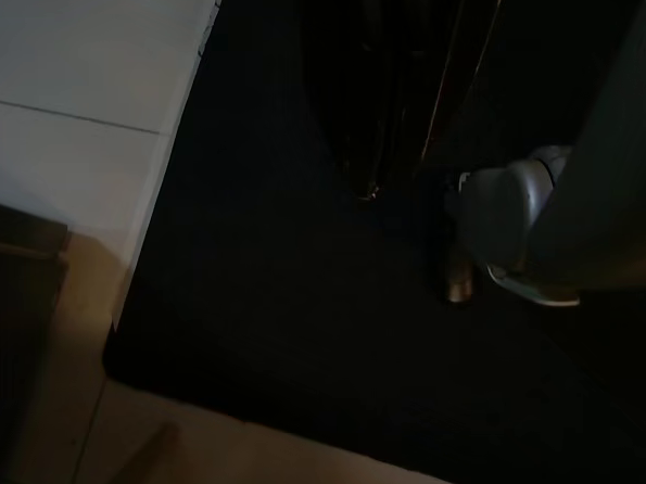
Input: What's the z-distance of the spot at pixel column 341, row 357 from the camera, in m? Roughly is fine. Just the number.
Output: 0.59
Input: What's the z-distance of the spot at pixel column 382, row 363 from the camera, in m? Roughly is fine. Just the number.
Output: 0.59
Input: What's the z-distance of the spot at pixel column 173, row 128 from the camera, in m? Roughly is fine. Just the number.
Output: 0.66
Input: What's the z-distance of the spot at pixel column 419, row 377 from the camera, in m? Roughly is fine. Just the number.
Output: 0.59
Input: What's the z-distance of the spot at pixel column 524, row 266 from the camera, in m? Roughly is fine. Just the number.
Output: 0.28
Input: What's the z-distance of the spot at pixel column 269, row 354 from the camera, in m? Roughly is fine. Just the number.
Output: 0.60
